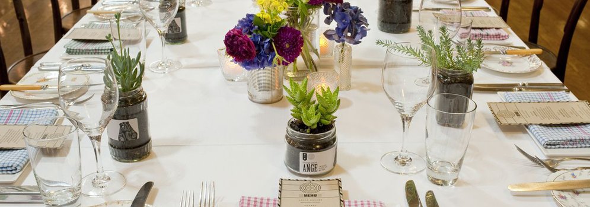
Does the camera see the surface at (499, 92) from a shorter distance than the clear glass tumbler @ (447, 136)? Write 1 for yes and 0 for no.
0

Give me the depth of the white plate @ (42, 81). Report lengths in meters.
Maybe 1.81 meters.

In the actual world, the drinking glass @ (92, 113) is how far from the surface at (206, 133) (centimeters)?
Estimated: 27 centimeters.

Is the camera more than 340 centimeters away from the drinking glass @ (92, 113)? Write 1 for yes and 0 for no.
0

